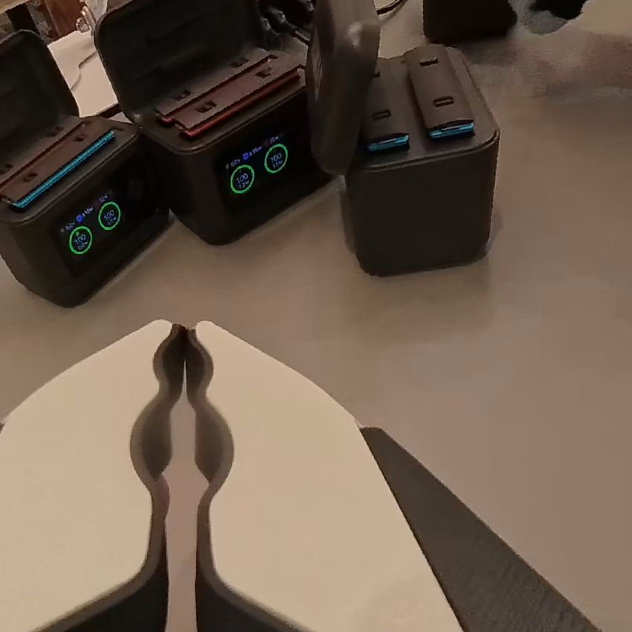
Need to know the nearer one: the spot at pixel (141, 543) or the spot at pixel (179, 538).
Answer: The spot at pixel (141, 543)
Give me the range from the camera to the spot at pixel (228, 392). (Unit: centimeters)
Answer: 10.0 centimeters
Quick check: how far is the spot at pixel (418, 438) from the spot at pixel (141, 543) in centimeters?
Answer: 13.5 centimeters
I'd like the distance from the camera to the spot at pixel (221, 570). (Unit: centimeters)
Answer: 6.8 centimeters
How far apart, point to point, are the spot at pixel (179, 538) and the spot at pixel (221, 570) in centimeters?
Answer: 11.9 centimeters
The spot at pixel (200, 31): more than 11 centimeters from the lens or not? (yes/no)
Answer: Yes
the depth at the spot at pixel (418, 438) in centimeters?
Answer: 19.4 centimeters
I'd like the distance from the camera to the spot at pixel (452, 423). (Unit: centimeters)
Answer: 19.7 centimeters
